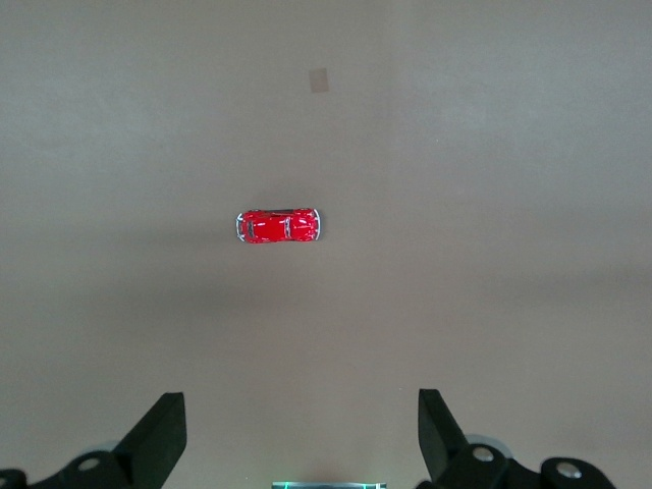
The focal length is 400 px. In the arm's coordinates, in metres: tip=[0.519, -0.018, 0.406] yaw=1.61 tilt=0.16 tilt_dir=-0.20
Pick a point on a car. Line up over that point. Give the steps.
Car: pixel (283, 224)
Spot straight below the gripper: (332, 223)
Error right in the image ≈ -0.066 m
Error up in the image ≈ 0.005 m
Image right, in the arm's axes = (cos(yaw), sin(yaw)) = (cos(1.61), sin(1.61)) = (-0.039, 0.999)
Image up, in the arm's axes = (-sin(yaw), cos(yaw)) = (-0.999, -0.039)
Move = error right * image right + error up * image up = -0.066 * (-0.039, 0.999) + 0.005 * (-0.999, -0.039) = (-0.002, -0.066) m
New position = tip + move = (0.519, -0.018) + (-0.002, -0.066) = (0.517, -0.084) m
Length of the move = sqrt((-0.002)^2 + (-0.066)^2) = 0.066 m
Lined up already (within 0.02 m)? 0.066 >= 0.02, so no
